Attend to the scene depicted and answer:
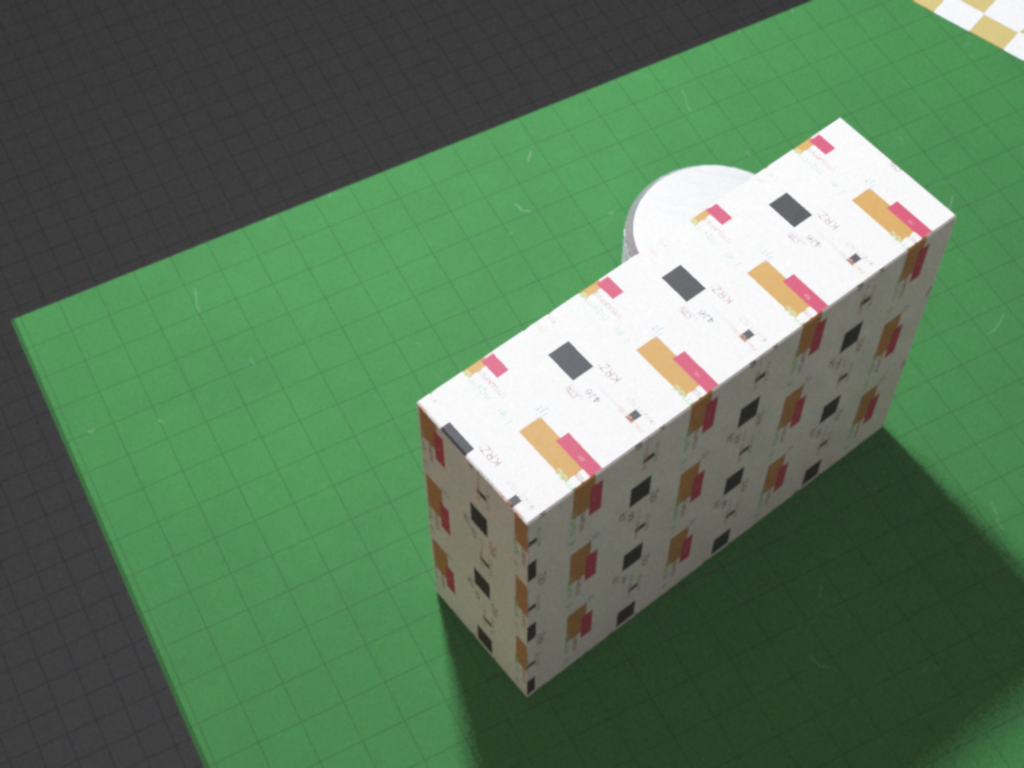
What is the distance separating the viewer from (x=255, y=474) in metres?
0.774

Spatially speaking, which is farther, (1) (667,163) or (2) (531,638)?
(1) (667,163)

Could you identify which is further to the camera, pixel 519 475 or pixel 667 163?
pixel 667 163

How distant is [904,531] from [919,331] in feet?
0.355

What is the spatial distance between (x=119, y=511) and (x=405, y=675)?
15.2 cm

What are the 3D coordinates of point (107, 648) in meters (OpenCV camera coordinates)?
(-0.395, 0.258, 1.668)

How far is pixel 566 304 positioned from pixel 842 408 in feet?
0.519

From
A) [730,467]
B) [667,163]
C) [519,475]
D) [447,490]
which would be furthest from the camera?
[667,163]

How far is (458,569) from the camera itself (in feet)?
2.266

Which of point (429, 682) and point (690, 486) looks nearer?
point (690, 486)

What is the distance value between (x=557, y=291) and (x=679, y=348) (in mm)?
213

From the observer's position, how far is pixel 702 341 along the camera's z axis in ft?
2.038

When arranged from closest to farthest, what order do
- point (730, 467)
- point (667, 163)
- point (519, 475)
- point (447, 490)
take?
point (519, 475) < point (447, 490) < point (730, 467) < point (667, 163)

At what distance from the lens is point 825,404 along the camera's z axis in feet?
2.316

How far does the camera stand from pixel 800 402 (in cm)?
68.3

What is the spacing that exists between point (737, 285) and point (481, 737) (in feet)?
0.719

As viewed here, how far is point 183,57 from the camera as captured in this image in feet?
6.811

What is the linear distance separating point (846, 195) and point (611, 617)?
20.0cm

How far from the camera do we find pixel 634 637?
731 mm

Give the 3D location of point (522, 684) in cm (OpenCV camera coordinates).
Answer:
(0.4, 12.5, 71.0)

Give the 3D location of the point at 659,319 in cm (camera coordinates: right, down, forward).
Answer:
(5.4, -2.4, 62.6)

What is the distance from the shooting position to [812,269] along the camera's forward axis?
0.638m

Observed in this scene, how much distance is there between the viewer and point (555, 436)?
0.600 m
